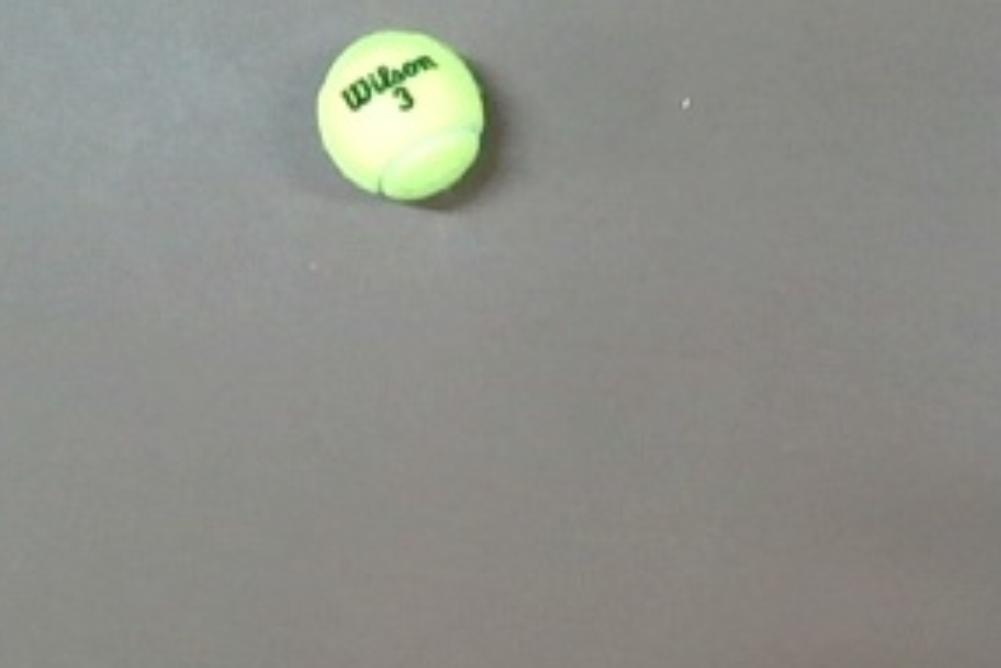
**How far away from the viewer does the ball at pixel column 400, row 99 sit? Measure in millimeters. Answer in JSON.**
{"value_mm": 548}

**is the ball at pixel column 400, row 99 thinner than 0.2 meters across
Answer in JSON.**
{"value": true}

